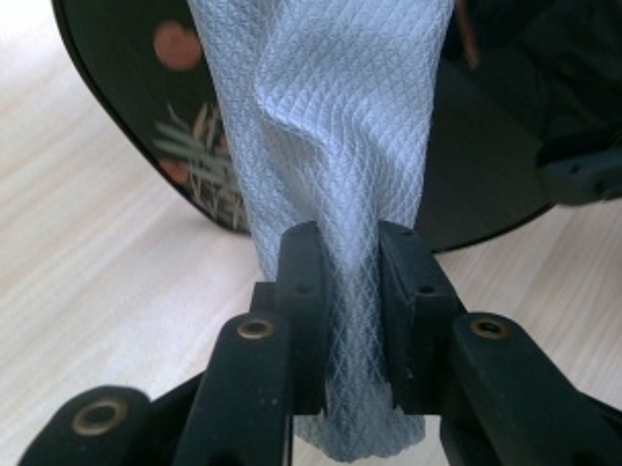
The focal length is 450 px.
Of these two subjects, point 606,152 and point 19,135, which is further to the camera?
point 19,135

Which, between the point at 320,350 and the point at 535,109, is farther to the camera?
the point at 535,109

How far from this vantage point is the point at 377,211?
97 millimetres

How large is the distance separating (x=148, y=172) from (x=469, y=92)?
0.571 ft

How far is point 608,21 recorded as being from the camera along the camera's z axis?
121 millimetres

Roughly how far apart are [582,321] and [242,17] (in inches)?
9.58

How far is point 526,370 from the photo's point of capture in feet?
0.196

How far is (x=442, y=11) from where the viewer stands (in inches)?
3.74

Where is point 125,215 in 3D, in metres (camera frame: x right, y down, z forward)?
(-0.099, -0.009, 0.236)

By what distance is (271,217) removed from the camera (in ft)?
0.361

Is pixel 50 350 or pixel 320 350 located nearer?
pixel 320 350

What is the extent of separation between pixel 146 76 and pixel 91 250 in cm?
12.1

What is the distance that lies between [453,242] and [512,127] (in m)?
0.079

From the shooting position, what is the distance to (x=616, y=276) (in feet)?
0.849

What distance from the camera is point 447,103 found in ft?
0.502

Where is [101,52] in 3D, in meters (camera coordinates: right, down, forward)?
(-0.063, -0.054, 0.132)

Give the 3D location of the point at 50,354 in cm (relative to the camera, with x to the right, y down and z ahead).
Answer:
(-12.4, 5.8, 20.9)

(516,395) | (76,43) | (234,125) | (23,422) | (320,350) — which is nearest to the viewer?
(516,395)

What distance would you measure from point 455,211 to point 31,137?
230mm

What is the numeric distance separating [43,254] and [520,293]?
0.255 metres

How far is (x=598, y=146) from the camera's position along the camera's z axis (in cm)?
16.0

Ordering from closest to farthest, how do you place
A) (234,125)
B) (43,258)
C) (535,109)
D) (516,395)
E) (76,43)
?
(516,395) → (234,125) → (76,43) → (535,109) → (43,258)

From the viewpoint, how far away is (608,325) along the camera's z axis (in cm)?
24.8
